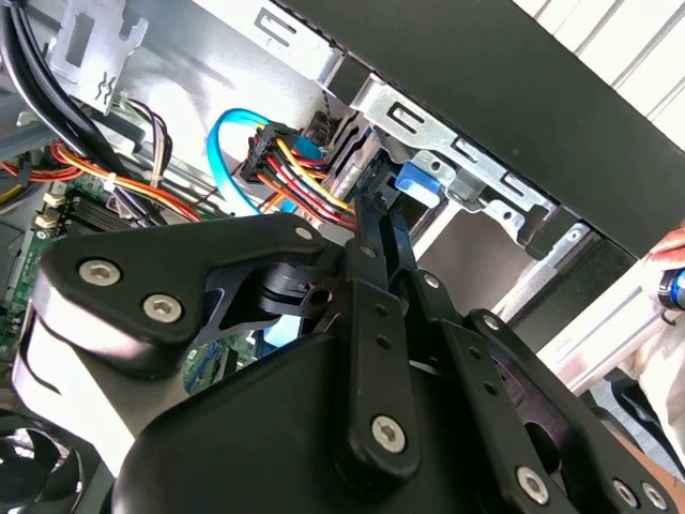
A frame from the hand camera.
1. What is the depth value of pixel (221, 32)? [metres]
around 0.269 metres
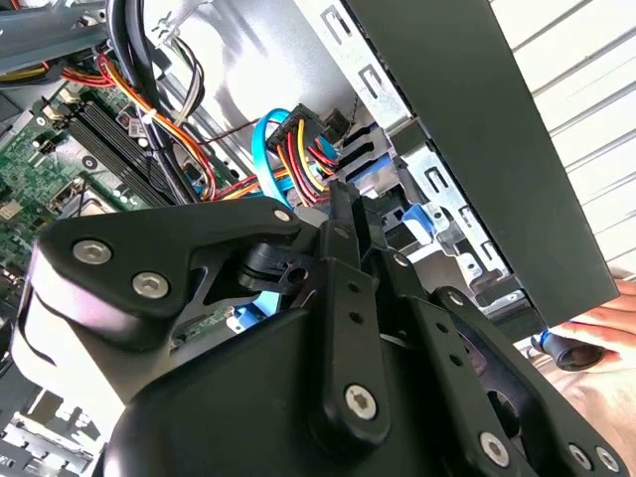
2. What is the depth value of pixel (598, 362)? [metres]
around 0.393 metres
